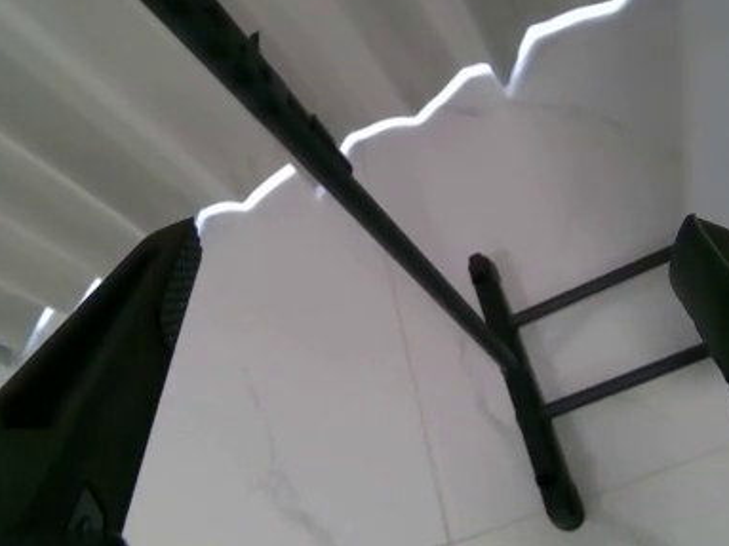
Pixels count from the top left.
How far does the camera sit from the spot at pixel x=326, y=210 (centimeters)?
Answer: About 121.2 cm
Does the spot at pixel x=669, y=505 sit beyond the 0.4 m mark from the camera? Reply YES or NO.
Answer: YES
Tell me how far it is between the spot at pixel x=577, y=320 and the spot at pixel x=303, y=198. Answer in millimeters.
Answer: About 640 mm
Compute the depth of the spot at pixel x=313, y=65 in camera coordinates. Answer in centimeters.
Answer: About 113.7 cm
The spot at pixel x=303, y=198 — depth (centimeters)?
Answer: About 126.9 cm
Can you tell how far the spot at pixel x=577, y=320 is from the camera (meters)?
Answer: About 0.834 m
